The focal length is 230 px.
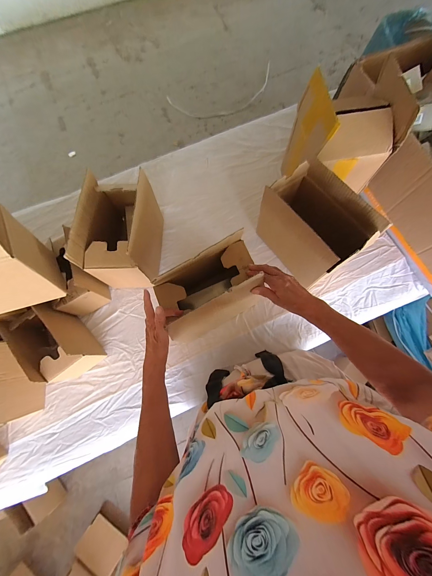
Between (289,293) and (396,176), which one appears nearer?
(289,293)

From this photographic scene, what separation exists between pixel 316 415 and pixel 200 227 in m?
0.627

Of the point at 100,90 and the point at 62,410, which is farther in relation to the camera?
the point at 100,90

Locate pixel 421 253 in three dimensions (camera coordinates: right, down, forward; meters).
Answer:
(0.585, -0.099, 0.650)

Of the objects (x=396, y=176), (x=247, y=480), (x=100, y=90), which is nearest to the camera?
(x=247, y=480)

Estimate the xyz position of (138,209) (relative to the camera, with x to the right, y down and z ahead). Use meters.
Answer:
(-0.176, -0.178, 0.521)

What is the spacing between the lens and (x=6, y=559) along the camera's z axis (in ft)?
3.529

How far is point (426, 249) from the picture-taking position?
0.633 meters

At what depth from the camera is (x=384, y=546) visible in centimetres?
12.8

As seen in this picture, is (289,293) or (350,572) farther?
(289,293)

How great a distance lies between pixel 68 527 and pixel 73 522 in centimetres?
2.2

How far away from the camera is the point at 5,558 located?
107.7 centimetres

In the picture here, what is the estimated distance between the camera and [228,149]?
828 millimetres

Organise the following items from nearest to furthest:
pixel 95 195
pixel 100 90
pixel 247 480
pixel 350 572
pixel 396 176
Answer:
pixel 350 572
pixel 247 480
pixel 95 195
pixel 396 176
pixel 100 90

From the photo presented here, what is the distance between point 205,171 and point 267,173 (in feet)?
0.719

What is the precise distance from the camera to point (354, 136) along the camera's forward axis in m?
0.567

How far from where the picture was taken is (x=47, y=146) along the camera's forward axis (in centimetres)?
176.8

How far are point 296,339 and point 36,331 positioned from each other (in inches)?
27.22

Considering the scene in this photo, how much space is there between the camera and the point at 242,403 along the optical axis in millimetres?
286

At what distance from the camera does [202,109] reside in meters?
1.942

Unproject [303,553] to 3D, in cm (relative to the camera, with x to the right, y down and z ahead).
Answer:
(5.4, 16.3, 14.0)

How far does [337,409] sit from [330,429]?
0.025 m

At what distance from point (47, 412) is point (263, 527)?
68.3 cm
